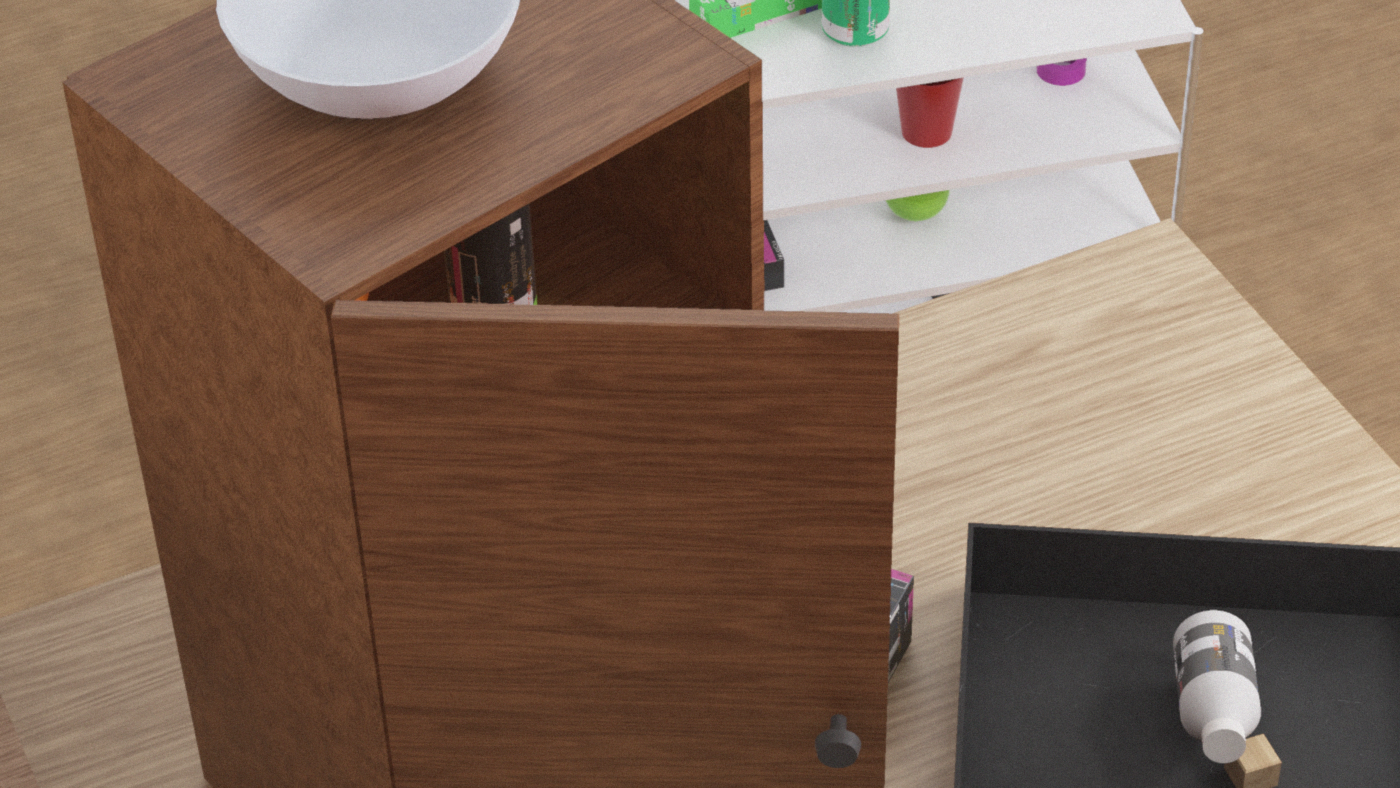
- the bottle at (1216,683) depth (feet): 7.2
- lens-to-block at (1255,765) distance (feet): 7.3
- distance from camera to the bowl at (366,49) (feet): 6.0
- the point at (880,583)–the bowl at (366,49) distance (feet): 1.4
- camera-to-point at (1043,4) distance (feet): 10.2
- depth reading for the point at (880,583) (feet): 5.9
- the point at (1007,607) distance from lens (feet): 7.8
- viewer distance to the point at (868,409) (feet): 5.6
